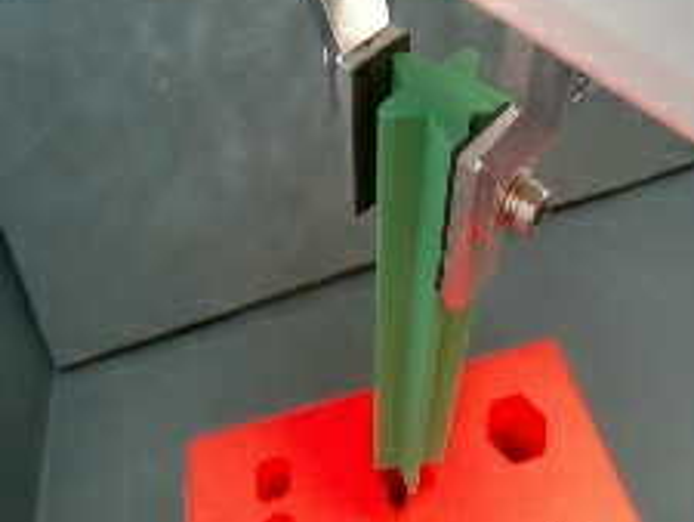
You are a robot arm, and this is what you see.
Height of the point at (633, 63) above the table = 0.26 m
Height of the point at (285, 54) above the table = 0.11 m
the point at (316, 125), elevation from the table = 0.08 m
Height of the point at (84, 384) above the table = 0.00 m
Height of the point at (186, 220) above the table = 0.05 m
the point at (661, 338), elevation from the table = 0.00 m
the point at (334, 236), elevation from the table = 0.02 m
